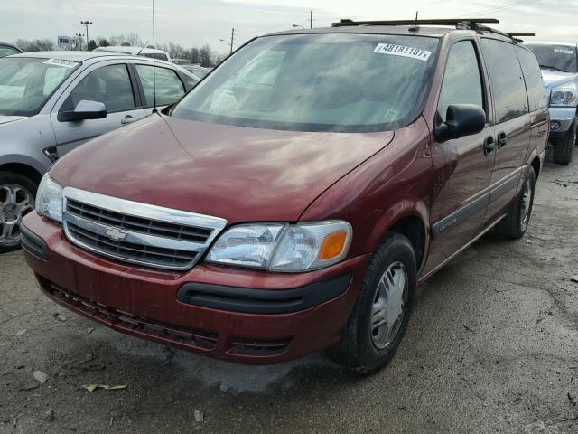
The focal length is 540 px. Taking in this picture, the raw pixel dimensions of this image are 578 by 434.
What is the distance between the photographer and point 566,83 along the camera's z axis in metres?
9.01

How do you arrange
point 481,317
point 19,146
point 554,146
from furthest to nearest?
point 554,146
point 19,146
point 481,317

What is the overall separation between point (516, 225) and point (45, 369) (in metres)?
4.09

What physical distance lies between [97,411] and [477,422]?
1734mm

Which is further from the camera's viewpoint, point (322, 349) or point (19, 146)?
point (19, 146)

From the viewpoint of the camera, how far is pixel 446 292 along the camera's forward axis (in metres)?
3.94

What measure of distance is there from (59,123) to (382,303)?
3.30 metres

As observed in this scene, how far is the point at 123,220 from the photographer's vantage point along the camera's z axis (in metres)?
2.30

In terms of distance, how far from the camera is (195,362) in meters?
2.87

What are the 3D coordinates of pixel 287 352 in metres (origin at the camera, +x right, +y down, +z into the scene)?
(-0.01, 0.56, 2.25)

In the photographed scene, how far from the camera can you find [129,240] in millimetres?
2270

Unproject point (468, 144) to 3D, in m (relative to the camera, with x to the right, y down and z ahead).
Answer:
(1.10, -0.44, 3.31)

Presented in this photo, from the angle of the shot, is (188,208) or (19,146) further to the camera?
(19,146)

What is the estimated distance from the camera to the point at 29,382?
8.69 ft

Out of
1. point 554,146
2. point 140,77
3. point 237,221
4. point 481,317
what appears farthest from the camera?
point 554,146

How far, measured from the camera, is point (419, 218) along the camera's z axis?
112 inches

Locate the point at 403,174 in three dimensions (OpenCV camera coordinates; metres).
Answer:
(0.56, -0.21, 2.64)

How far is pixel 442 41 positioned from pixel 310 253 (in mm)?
1887

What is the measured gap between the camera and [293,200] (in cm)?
223

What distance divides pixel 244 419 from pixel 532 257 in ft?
11.0

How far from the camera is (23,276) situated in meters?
3.88

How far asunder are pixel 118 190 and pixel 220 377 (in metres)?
1.08

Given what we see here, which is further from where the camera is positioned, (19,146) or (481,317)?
(19,146)
